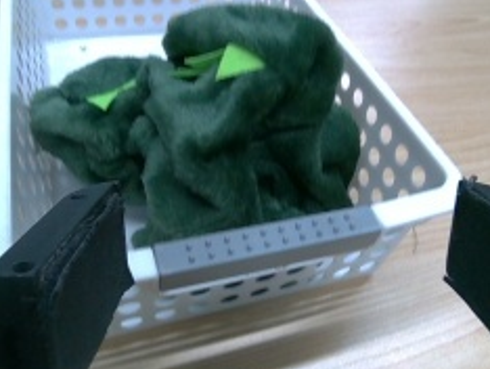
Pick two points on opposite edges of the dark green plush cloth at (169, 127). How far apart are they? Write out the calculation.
Actual span ≈ 13.7 cm
Edge pixels: (49, 150), (333, 96)
Span in the image = sqrt((333 - 49)^2 + (150 - 96)^2) = 289 px
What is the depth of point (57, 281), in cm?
6.8
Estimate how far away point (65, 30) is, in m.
0.33
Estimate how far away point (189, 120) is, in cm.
16.9
